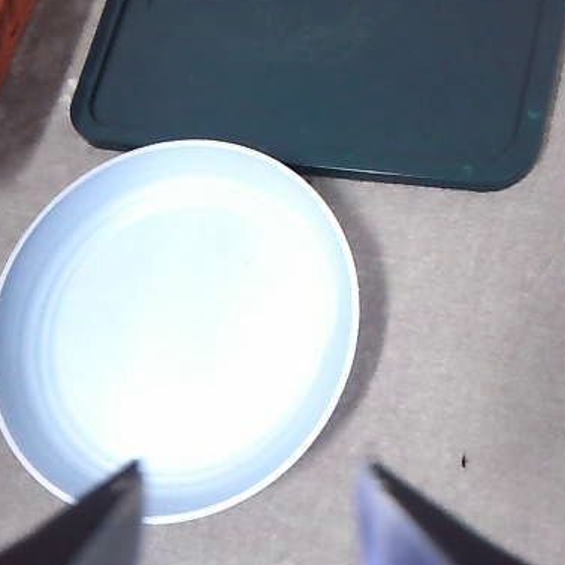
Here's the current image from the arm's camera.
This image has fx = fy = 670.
I need the approach-axis distance from the fingertips to the blue plate located at <175, 326>.
Answer: Roughly 236mm
left shift needed to align gripper with the blue plate located at <175, 326>? (yes/no)
Answer: Yes
